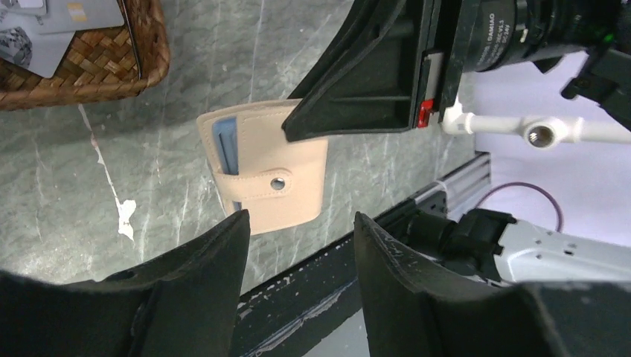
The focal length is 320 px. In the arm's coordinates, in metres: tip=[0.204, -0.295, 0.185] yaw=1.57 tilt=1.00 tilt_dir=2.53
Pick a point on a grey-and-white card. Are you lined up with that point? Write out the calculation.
Grey-and-white card: at (31, 50)
Going straight down, the gripper lands at: (176, 180)
Error right in the picture: about -0.088 m
Error up in the picture: about 0.092 m
Picture right, in the arm's axes = (cos(yaw), sin(yaw)) = (cos(1.57), sin(1.57)) = (0.001, 1.000)
Picture up, in the arm's axes = (-sin(yaw), cos(yaw)) = (-1.000, 0.001)
Move = error right * picture right + error up * picture up = -0.088 * (0.001, 1.000) + 0.092 * (-1.000, 0.001) = (-0.092, -0.088) m
New position = tip + move = (0.204, -0.295) + (-0.092, -0.088) = (0.112, -0.383) m
Distance to move = sqrt((-0.092)^2 + (-0.088)^2) = 0.127 m
Lined up (within 0.02 m)? 0.127 >= 0.02, so no
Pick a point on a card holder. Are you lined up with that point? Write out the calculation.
Card holder: at (270, 184)
Going straight down, the gripper lands at: (176, 180)
Error right in the picture: about 0.031 m
Error up in the picture: about 0.005 m
Picture right, in the arm's axes = (cos(yaw), sin(yaw)) = (cos(1.57), sin(1.57)) = (0.001, 1.000)
Picture up, in the arm's axes = (-sin(yaw), cos(yaw)) = (-1.000, 0.001)
Move = error right * picture right + error up * picture up = 0.031 * (0.001, 1.000) + 0.005 * (-1.000, 0.001) = (-0.005, 0.031) m
New position = tip + move = (0.204, -0.295) + (-0.005, 0.031) = (0.199, -0.264) m
Distance to move = sqrt((-0.005)^2 + 0.031^2) = 0.031 m
Lined up (within 0.02 m)? 0.031 >= 0.02, so no
